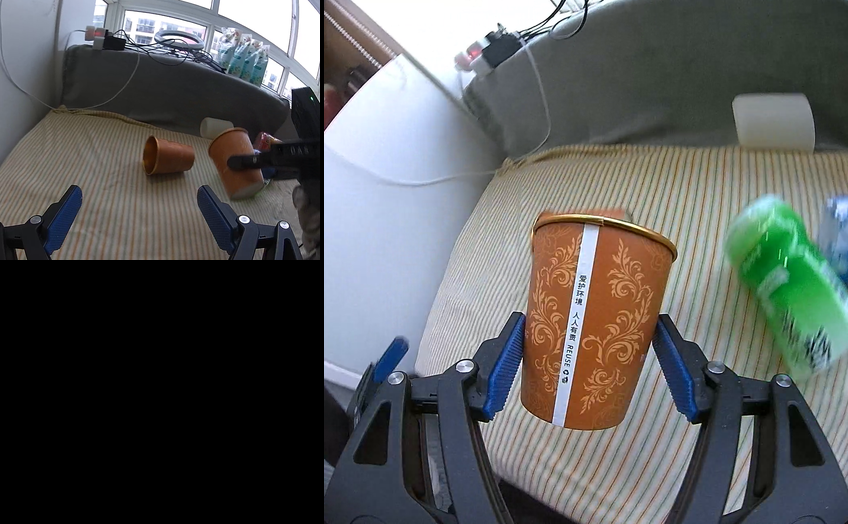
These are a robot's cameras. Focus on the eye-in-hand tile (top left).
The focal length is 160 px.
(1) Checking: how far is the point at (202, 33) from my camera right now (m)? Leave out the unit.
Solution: 1.083
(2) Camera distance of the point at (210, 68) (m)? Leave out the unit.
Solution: 0.467
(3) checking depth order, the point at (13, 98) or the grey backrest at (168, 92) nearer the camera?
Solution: point at (13, 98)
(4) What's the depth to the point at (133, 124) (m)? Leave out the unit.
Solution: 0.456
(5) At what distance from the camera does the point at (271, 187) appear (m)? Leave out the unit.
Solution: 0.335
